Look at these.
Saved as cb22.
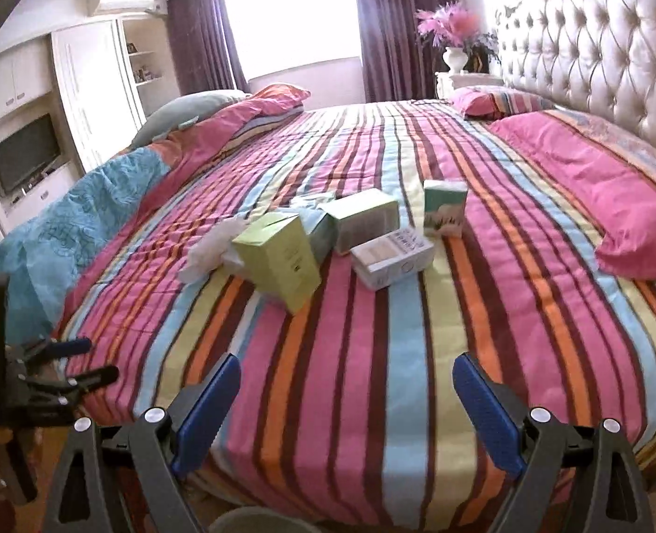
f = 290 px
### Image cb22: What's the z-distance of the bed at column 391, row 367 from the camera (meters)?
Approx. 0.22 m

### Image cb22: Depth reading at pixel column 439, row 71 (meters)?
Approx. 2.03 m

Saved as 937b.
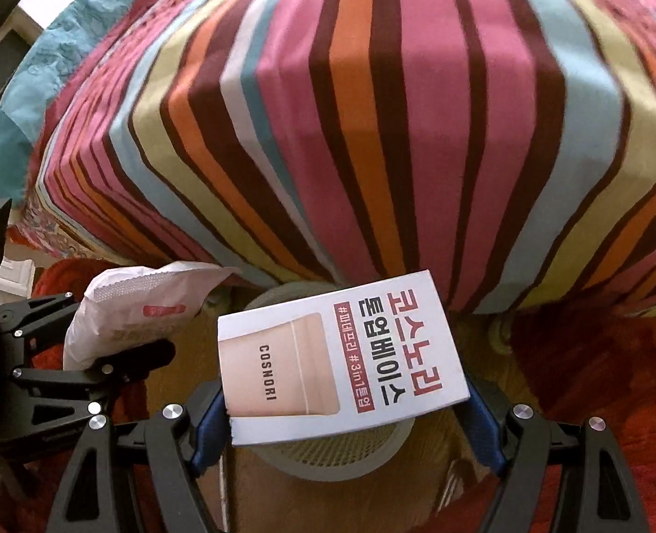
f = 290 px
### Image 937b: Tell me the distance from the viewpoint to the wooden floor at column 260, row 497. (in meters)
Approx. 0.49 m

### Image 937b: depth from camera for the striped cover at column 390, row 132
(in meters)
Approx. 0.11 m

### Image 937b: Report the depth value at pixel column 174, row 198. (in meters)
Approx. 0.19 m

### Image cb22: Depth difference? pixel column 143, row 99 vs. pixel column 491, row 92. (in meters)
Approx. 1.63 m

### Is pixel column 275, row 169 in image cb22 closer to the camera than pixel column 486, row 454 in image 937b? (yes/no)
No

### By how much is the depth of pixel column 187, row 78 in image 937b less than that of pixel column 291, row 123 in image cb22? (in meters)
1.07 m

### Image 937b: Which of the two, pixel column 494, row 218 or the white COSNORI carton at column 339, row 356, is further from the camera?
Pixel column 494, row 218

